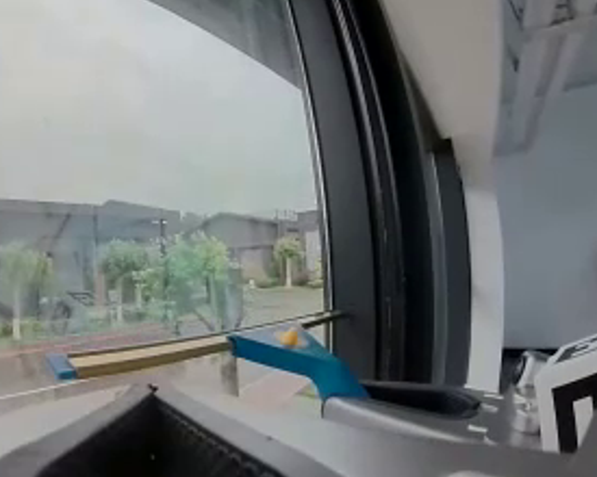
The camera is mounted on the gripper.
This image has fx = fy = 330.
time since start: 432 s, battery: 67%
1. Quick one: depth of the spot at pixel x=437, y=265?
17.1 inches
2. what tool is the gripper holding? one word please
squeegee
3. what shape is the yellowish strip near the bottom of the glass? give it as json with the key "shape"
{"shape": "long and thin"}
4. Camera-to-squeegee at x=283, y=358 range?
9.2 inches
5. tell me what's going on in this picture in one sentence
a blue and yellowish squeegee is being held up by a window, with small trees and low buildings outside under a grey sky.
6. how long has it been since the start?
it's been 432 s since the start.
